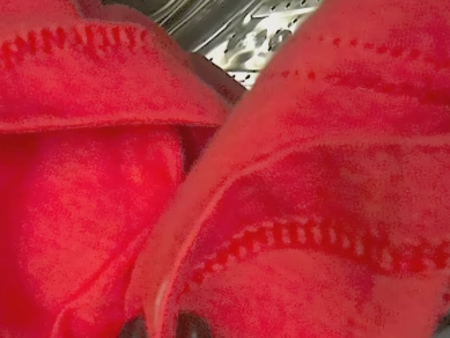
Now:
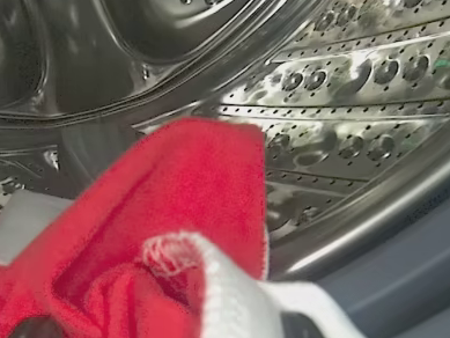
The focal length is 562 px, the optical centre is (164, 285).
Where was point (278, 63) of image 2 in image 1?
[259, 18]
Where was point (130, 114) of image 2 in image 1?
hidden
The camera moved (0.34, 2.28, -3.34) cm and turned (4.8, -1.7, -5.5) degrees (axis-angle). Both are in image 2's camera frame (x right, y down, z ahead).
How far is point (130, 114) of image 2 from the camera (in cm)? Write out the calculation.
In image 1: hidden, so can't triangulate
Estimated depth: about 38.6 cm
